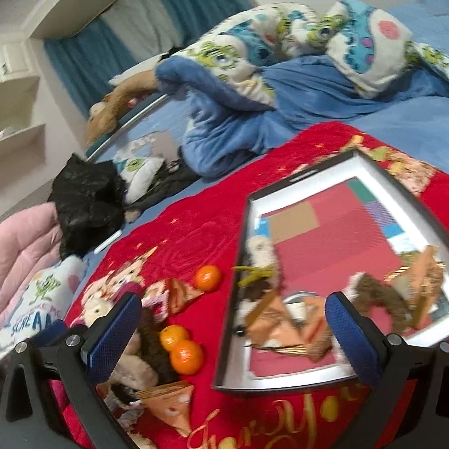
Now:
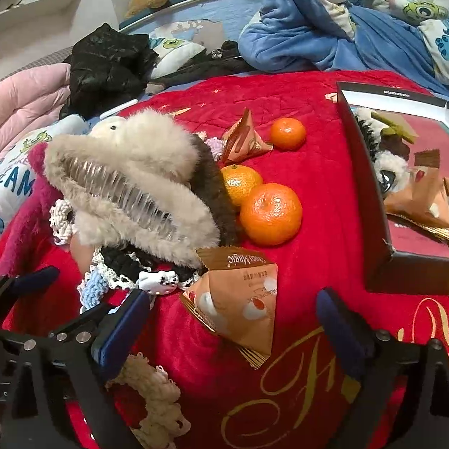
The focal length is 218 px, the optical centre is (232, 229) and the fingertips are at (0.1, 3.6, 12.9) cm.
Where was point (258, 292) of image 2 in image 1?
[173, 404]
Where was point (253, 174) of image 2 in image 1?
[178, 331]
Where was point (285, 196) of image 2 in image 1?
[187, 349]
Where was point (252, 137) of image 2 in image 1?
[182, 293]
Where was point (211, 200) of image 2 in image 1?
[152, 358]
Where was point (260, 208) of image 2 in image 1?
[177, 358]
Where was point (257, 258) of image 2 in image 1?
[175, 386]
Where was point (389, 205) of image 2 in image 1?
[249, 342]
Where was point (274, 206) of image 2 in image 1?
[182, 356]
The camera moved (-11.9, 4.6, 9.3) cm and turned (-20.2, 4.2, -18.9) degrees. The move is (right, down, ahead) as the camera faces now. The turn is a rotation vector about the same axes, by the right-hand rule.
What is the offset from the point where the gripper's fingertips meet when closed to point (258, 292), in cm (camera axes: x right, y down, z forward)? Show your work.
Match in image 1: (173, 404)
Lens distortion: too large to triangulate
Depth ≈ 9.6 cm
Right of the camera = (x - centre x) * depth / focal length = (258 - 232) * 9.6 / 218 = 1.1 cm
Down from the camera = (y - centre y) * depth / focal length = (292 - 229) * 9.6 / 218 = 2.8 cm
From the fingertips = (right, down, depth) - fingertips = (1.1, 2.8, 9.6) - (0.1, 3.6, 12.9) = (1.0, -0.8, -3.3) cm
Between the fingers? maybe
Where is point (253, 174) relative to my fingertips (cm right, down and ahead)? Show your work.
Match in image 1: (178, 331)
Lens distortion: too large to triangulate
Depth ≈ 15.5 cm
Right of the camera ≈ 1.5 cm
Down from the camera ≈ -4.1 cm
From the fingertips = (right, down, depth) - fingertips = (1.5, -4.1, 15.5) - (0.1, 3.6, 12.9) = (1.4, -7.7, 2.6) cm
Between the fingers? no
